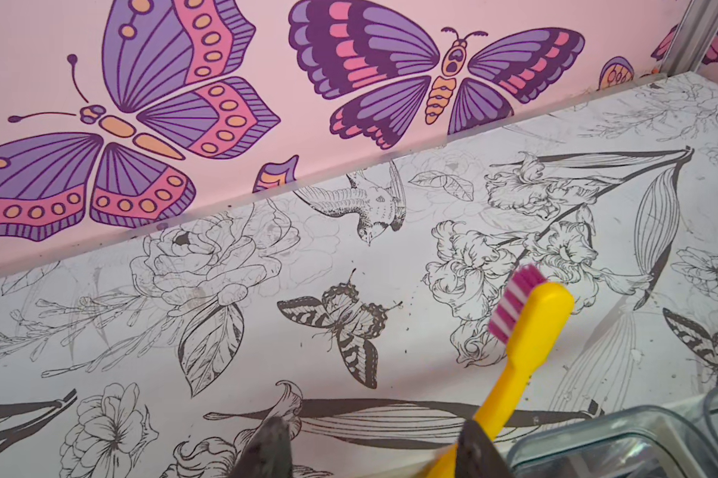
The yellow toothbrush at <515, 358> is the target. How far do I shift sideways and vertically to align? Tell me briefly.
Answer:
Approximately 3.7cm to the right and 0.8cm up.
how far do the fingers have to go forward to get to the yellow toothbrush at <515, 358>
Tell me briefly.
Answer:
Approximately 1.6cm.
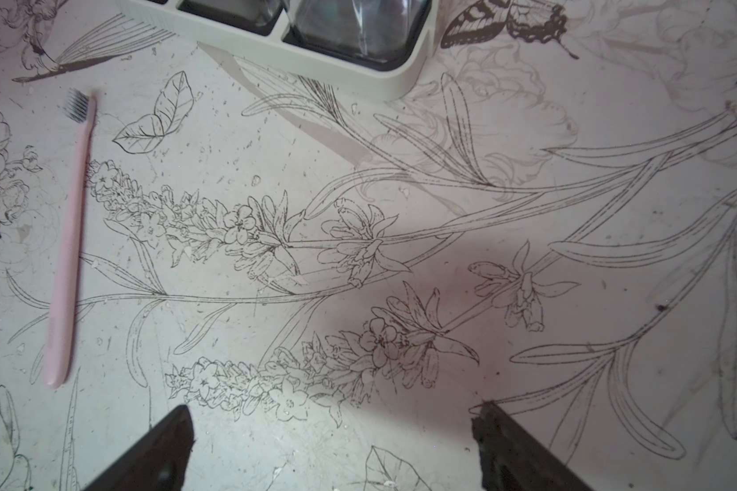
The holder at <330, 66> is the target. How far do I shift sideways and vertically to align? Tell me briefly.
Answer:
Approximately 0.3cm to the left and 10.0cm up.
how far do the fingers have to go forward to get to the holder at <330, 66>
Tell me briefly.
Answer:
Approximately 12.4cm.
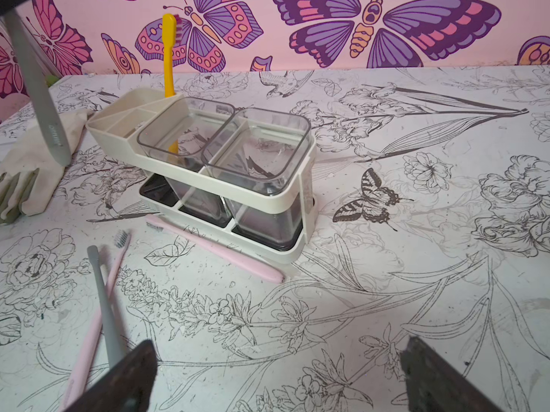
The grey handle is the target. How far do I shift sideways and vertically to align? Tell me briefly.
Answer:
Approximately 16.7cm to the left and 7.2cm up.
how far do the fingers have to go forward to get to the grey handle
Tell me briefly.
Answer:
Approximately 12.5cm.
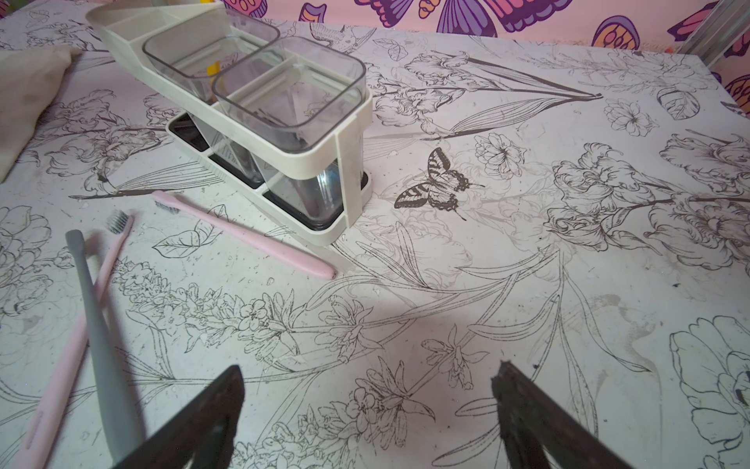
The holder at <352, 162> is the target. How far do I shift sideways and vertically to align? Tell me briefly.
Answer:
Approximately 1.2cm to the left and 4.5cm up.
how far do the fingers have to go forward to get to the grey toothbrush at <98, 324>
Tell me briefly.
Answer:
Approximately 7.6cm.
